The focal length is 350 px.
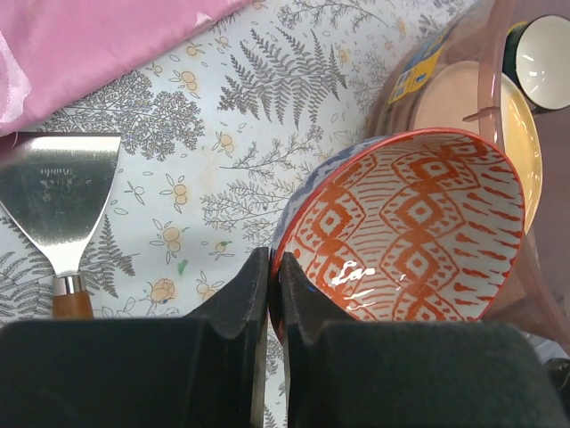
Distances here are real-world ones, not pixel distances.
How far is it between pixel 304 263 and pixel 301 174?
18.2 centimetres

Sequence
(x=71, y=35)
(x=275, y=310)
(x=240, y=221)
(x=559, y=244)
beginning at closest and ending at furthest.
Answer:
1. (x=275, y=310)
2. (x=71, y=35)
3. (x=240, y=221)
4. (x=559, y=244)

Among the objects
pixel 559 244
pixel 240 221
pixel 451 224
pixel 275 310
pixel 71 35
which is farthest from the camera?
pixel 559 244

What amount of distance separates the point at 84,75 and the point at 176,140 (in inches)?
3.03

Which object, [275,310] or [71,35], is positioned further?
[71,35]

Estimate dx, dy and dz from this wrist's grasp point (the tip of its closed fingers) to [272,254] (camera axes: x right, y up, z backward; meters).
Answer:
(0.000, 0.005, 0.023)

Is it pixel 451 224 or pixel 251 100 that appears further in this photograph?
pixel 251 100

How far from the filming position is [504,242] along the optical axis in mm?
158

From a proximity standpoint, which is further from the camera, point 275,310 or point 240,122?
point 240,122

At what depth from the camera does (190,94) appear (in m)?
0.292

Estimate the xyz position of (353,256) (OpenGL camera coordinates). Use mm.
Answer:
(40, -21, -188)

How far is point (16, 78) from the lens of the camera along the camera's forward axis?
0.213 meters

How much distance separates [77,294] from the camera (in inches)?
8.88

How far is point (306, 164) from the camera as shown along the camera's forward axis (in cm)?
34.8

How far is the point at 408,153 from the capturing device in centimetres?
15.6

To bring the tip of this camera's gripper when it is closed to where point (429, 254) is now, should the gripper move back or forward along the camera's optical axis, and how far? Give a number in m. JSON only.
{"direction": "forward", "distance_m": 0.033}

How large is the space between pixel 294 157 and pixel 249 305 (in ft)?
0.876

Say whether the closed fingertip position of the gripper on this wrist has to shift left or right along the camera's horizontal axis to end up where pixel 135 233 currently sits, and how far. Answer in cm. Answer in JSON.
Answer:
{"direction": "left", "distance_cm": 10.6}

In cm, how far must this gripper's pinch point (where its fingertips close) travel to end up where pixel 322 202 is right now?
3.9

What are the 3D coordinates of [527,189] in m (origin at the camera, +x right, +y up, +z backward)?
(0.287, 0.032, -0.396)

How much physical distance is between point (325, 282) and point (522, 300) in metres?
0.201

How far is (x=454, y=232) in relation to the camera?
173mm

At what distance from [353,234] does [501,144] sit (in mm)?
136

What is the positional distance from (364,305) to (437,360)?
161 millimetres

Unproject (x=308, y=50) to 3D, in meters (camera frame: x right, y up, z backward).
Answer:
(0.032, 0.172, -0.358)

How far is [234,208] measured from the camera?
1.004 ft

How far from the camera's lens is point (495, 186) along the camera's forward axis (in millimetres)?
147
